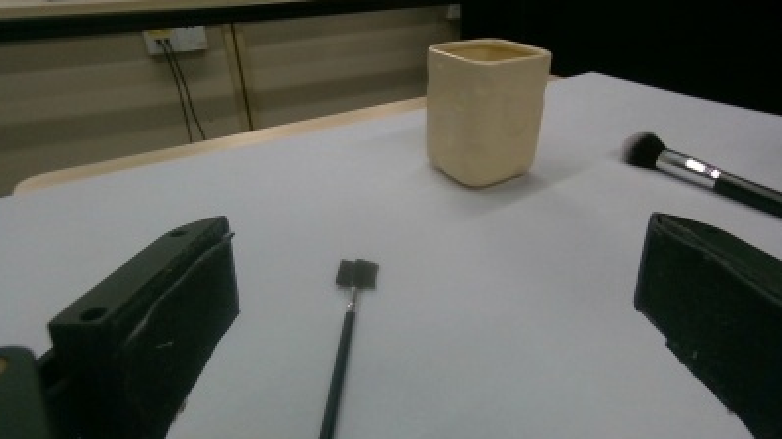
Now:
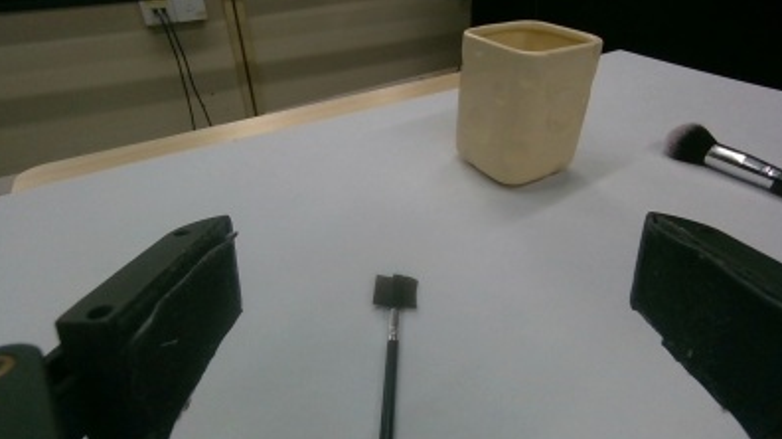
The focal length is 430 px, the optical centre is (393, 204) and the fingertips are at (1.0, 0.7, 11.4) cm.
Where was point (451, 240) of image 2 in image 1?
[414, 233]
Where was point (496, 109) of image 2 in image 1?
[457, 116]
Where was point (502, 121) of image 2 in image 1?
[463, 126]
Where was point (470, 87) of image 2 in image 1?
[435, 97]
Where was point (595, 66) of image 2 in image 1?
[545, 76]
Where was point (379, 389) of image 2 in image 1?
[334, 353]
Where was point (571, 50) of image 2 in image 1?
[522, 61]
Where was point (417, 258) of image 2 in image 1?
[381, 247]
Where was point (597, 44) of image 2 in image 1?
[546, 57]
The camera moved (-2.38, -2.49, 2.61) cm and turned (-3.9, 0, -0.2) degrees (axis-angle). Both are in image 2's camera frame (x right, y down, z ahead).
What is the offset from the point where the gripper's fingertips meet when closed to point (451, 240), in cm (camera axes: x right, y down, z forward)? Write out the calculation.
In image 1: (414, 233)
Lens distortion: small
With the camera's turn undone = (414, 233) rotated by (3.9, 0, 0.2) degrees = (414, 204)
Shift in x = 414 − 451 = -37 px
Pixels from centre = 414 − 393 = 21 px
Depth = (focal length × move right − pixels from centre × move ahead) / shift = (430 × (-2.38) − 21 × 2.61) / (-37) = (-1023.4 − 54.81) / (-37) = -1078.21 / (-37) = 29.1 cm
Right of the camera = (x − centre x) × depth / focal length = (451 − 393) × 29.1 / 430 = 3.9 cm
Down from the camera = (y − centre y) × depth / focal length = (240 − 204) × 29.1 / 430 = 2.4 cm
From the fingertips = (right, down, depth) − fingertips = (3.9, 2.4, 29.1) − (1.0, 0.7, 11.4) = (2.9, 1.7, 17.7) cm
Between the fingers? no
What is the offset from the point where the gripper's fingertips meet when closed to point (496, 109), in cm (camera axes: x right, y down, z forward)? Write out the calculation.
In image 1: (457, 116)
Lens distortion: small
With the camera's turn undone = (457, 116) rotated by (3.9, 0, 0.2) degrees = (458, 85)
Shift in x = 458 − 496 = -38 px
Pixels from centre = 458 − 393 = 65 px
Depth = (focal length × move right − pixels from centre × move ahead) / shift = (430 × (-2.38) − 65 × 2.61) / (-38) = (-1023.4 − 169.65) / (-38) = -1193.05 / (-38) = 31.4 cm
Right of the camera = (x − centre x) × depth / focal length = (496 − 393) × 31.4 / 430 = 7.5 cm
Down from the camera = (y − centre y) × depth / focal length = (109 − 204) × 31.4 / 430 = -6.9 cm
From the fingertips = (right, down, depth) − fingertips = (7.5, -6.9, 31.4) − (1.0, 0.7, 11.4) = (6.5, -7.6, 20.0) cm
Between the fingers? no
